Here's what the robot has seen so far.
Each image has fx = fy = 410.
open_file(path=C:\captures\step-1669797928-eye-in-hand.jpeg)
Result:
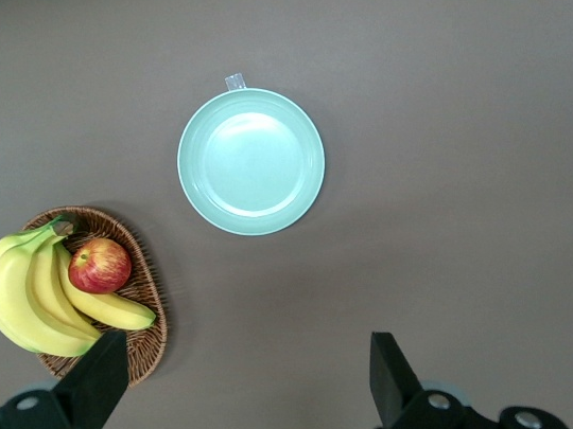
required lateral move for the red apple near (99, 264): Left.
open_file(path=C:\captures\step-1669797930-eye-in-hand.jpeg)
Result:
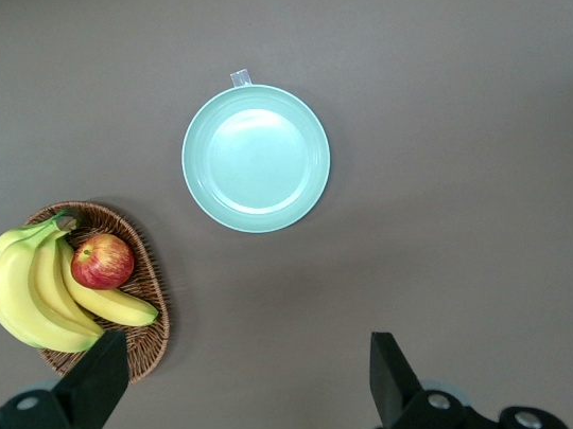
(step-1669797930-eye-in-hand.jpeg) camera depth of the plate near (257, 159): 568mm.
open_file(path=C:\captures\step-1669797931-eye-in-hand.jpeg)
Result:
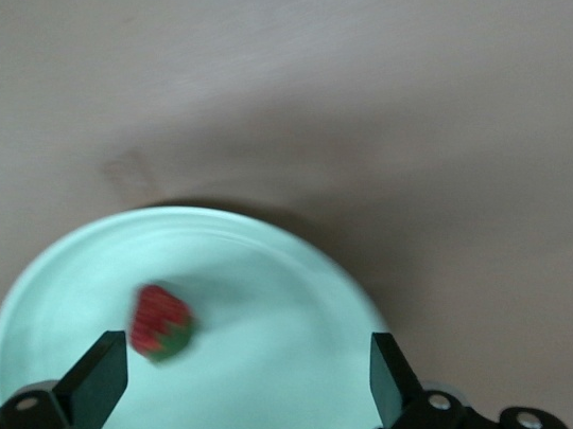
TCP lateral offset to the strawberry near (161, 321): Left 43mm.
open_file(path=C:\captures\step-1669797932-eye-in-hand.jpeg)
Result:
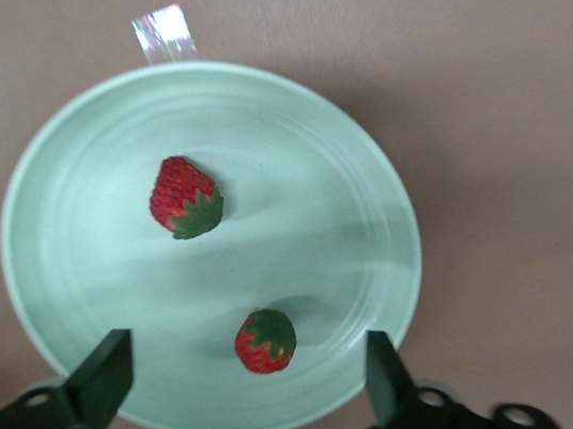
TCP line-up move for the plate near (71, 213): Left 92mm; up 45mm.
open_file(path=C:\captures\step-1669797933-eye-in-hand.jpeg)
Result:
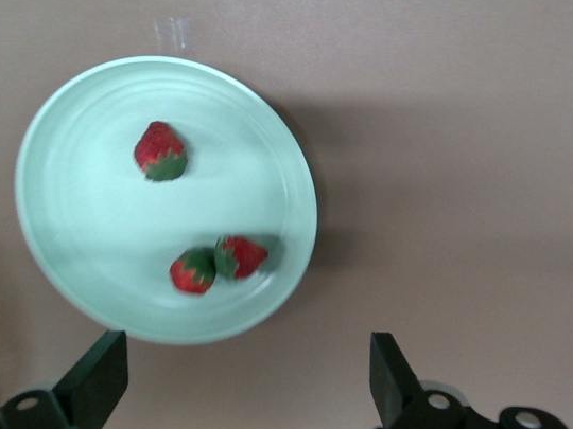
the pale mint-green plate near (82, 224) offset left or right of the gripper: Left 128mm.
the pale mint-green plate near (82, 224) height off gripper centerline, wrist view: Up 23mm.
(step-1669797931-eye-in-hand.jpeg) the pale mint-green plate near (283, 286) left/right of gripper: Right.
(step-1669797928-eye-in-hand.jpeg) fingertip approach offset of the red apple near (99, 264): 362mm.
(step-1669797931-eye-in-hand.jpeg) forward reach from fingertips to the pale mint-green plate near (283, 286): 46mm.
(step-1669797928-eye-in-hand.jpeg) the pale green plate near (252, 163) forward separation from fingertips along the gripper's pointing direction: 413mm.
